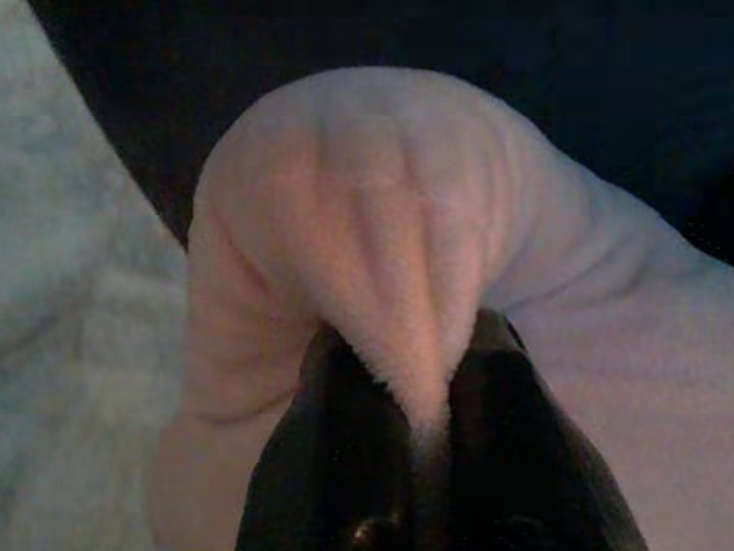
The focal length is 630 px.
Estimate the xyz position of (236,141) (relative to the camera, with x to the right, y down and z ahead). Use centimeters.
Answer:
(-1.8, -1.9, 8.8)

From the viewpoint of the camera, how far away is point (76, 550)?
0.392 metres

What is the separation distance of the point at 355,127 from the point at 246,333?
3.8 cm

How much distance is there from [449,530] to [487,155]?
49 mm

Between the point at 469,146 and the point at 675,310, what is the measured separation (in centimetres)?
6.2

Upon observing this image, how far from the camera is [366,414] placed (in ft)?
0.208

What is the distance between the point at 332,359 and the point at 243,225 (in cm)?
2.6

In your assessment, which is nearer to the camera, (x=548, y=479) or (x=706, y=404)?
(x=548, y=479)

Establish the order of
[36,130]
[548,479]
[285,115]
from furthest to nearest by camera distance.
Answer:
[36,130] > [285,115] > [548,479]

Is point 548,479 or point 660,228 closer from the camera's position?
point 548,479

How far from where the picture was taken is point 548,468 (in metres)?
0.062

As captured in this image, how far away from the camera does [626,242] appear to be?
0.410ft

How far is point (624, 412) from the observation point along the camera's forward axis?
108 mm

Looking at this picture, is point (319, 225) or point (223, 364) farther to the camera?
point (223, 364)

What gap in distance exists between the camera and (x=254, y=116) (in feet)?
0.291

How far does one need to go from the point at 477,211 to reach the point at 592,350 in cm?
4.8

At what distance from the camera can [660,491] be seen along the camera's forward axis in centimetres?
10.2

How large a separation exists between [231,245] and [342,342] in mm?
29

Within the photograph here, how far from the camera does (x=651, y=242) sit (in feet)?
0.422

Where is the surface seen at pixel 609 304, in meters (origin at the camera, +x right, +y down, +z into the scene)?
(0.046, 0.005, 0.119)

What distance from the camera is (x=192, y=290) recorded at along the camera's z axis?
0.109 metres

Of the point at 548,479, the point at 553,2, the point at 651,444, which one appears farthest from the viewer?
the point at 553,2

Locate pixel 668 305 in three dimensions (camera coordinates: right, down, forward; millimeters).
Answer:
(57, 6, 120)
